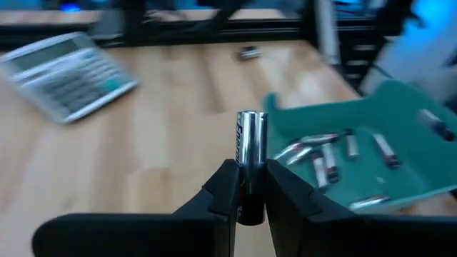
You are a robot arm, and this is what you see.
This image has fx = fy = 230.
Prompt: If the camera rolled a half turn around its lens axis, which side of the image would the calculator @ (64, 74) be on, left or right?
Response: right

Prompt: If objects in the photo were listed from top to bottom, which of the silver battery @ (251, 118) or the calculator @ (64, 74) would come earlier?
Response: the calculator

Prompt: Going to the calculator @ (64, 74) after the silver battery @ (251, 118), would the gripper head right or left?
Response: left

